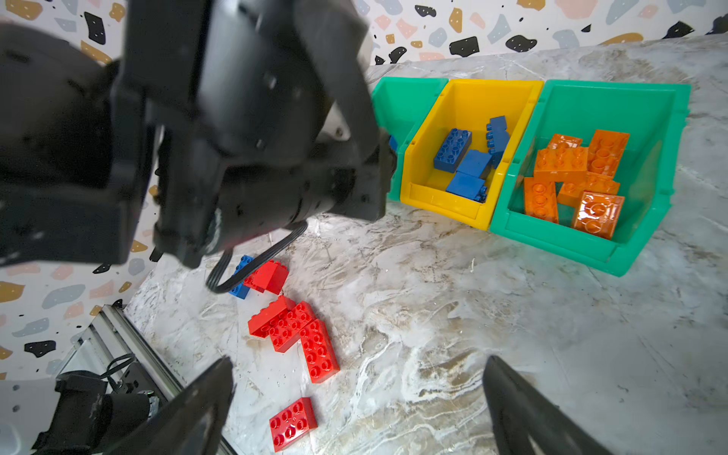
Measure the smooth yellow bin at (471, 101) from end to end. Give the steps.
Real size ≈ 18.2 cm
Opposite edges: (438, 213), (489, 80)
Size in the image = √((489 − 438)² + (213 − 80)²) = 142 px
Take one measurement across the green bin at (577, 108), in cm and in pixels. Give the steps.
Real size ≈ 18.4 cm
Opposite edges: (565, 256), (625, 83)
Size in the image = √((625 − 565)² + (256 − 83)²) = 183 px
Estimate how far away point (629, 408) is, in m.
0.22
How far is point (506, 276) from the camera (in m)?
0.30
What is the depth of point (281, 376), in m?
0.34
